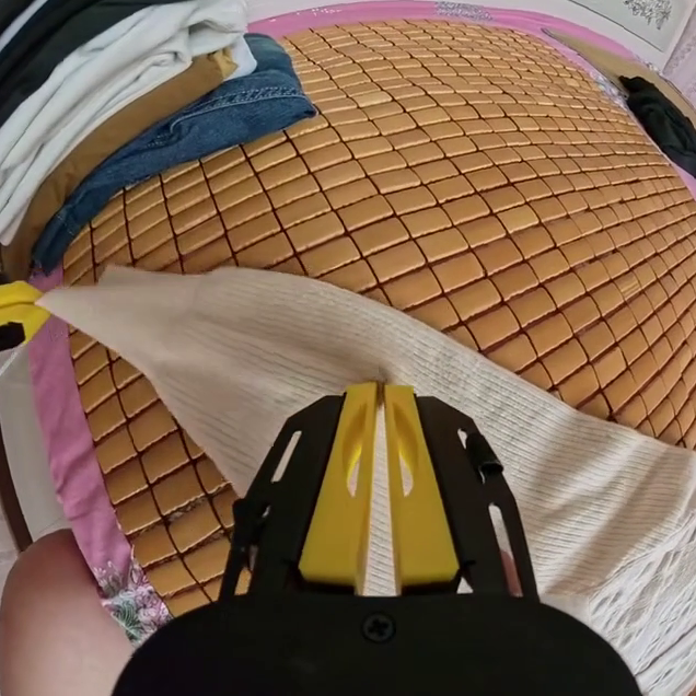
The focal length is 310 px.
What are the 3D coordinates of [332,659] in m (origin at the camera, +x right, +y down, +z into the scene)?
(-0.004, 0.049, 0.033)

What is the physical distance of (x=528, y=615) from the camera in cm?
3.5

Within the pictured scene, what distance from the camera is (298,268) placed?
0.669 ft

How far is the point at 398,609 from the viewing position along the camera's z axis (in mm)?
41

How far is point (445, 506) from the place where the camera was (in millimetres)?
66

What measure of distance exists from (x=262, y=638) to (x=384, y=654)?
0.070ft

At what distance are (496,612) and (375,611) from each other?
0.86 inches

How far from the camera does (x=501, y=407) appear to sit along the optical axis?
177mm

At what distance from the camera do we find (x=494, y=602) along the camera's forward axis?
0.127ft

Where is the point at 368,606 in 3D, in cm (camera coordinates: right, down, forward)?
(0.2, 4.5, 4.1)

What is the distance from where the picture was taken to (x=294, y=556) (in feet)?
0.187

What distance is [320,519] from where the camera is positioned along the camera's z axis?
66 mm

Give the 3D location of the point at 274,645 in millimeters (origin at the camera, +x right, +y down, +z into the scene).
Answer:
(-14, 49, 36)

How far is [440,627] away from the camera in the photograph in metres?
0.036
